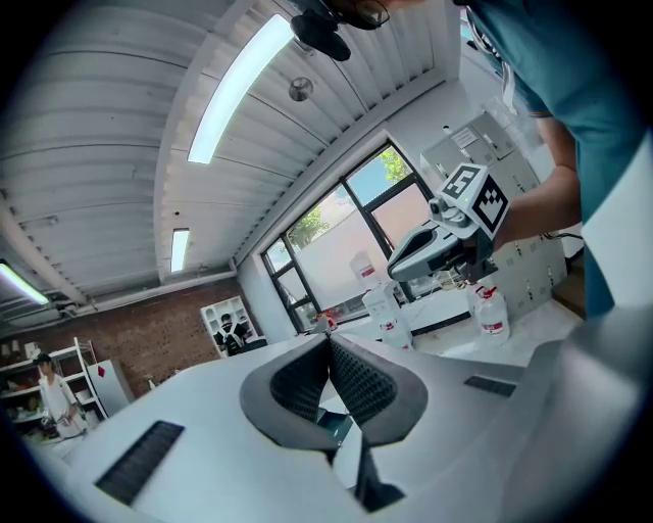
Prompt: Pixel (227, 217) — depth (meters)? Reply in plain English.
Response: Its depth is about 2.50 metres.

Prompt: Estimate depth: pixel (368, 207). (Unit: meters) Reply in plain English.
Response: 2.47 metres from the camera.

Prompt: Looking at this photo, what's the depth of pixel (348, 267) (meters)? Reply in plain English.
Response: Approximately 2.92 metres.

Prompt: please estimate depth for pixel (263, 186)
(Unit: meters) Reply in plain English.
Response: Looks like 2.34 metres.

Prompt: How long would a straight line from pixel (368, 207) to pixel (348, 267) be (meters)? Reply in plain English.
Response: Looks like 1.15 metres.

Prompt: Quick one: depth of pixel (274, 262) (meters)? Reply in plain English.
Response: Looks like 4.03 metres.

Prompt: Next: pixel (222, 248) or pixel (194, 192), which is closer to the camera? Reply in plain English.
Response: Pixel (194, 192) is in front.

